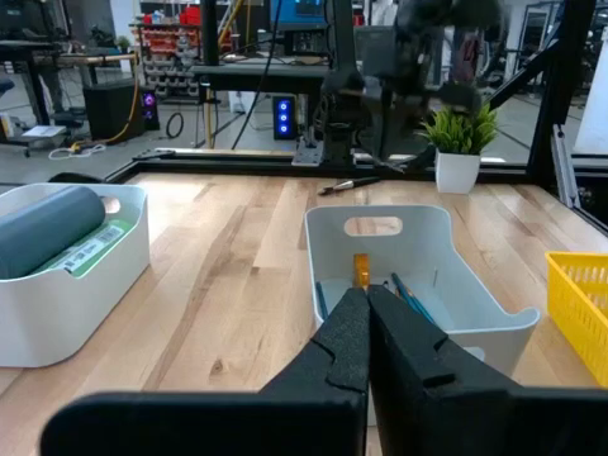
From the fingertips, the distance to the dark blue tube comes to 13 inches.
